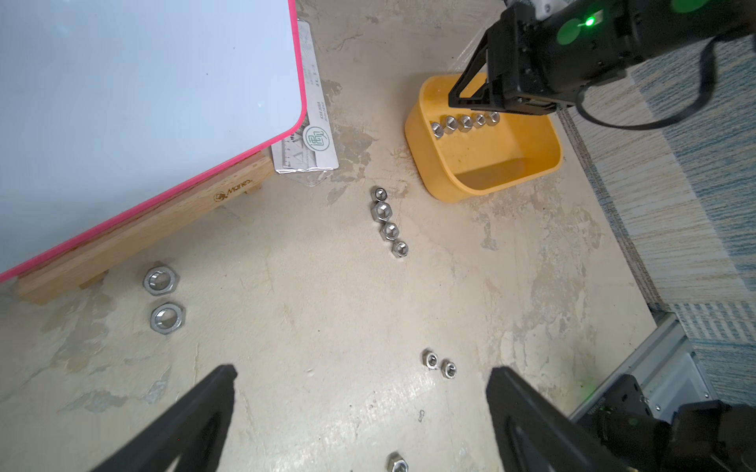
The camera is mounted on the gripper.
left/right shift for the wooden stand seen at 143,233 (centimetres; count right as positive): -17.0
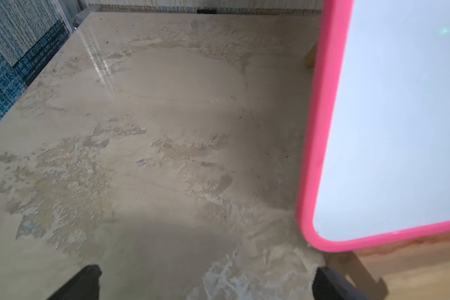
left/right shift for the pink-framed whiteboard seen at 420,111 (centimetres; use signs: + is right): +7.5
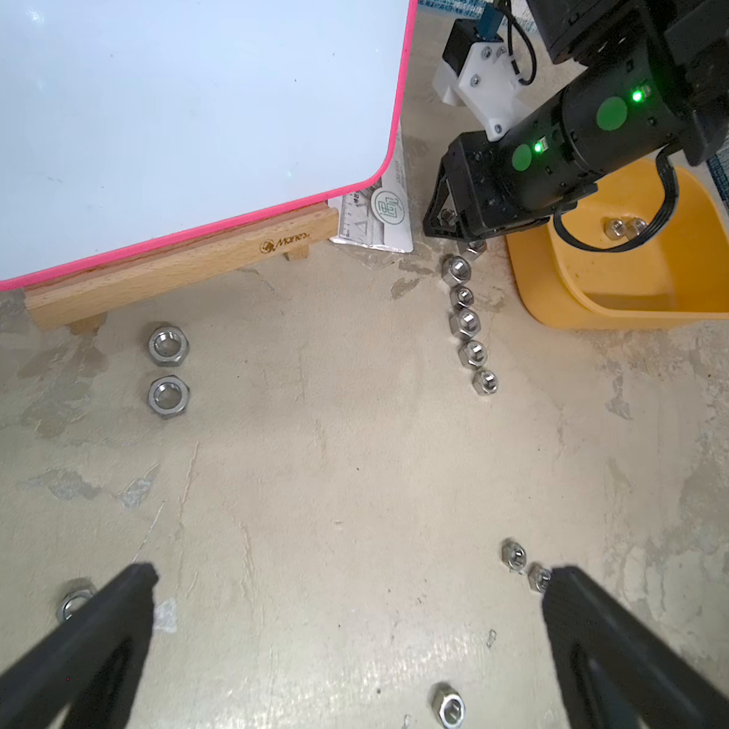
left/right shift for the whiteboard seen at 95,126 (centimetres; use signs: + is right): -12.3
